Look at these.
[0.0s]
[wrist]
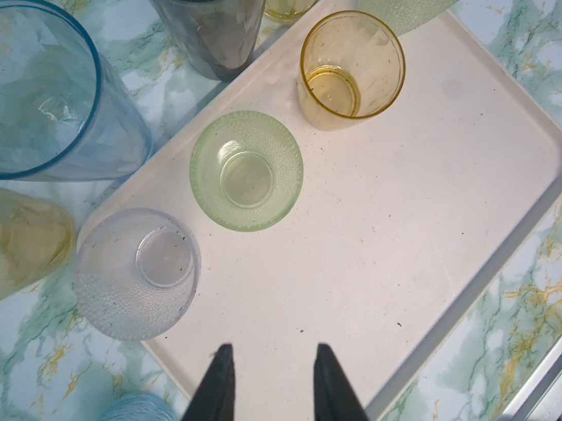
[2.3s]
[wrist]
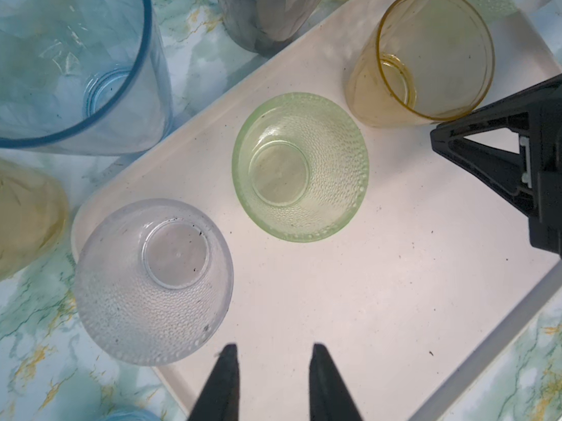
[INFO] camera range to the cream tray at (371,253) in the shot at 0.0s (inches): 12.1
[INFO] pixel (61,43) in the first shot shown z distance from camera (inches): 7.2
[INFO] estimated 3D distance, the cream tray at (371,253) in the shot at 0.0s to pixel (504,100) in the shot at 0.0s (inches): 7.3
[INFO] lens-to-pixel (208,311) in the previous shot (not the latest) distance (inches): 11.6
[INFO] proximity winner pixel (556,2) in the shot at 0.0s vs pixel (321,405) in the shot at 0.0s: pixel (321,405) in the shot at 0.0s
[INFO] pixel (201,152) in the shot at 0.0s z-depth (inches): 8.5
